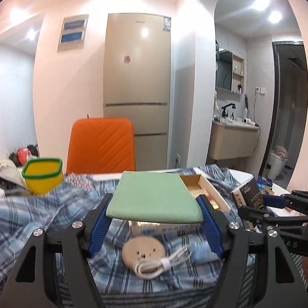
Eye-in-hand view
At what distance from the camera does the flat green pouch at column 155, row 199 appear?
Around 11.1 centimeters.
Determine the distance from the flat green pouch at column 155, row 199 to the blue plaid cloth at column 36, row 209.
They're about 23.9 centimeters apart.
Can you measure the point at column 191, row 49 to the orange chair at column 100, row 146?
Roughly 122.3 centimeters.
